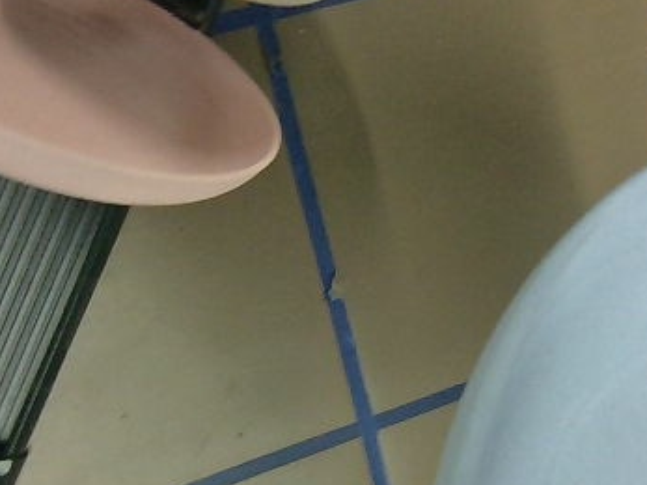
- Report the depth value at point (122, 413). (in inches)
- about 18.3 inches
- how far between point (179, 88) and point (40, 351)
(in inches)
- about 5.5 inches
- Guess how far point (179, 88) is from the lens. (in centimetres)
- about 37.2 centimetres
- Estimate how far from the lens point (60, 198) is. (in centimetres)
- about 39.9 centimetres
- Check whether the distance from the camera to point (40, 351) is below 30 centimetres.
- no
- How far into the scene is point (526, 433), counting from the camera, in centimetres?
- about 18.5 centimetres
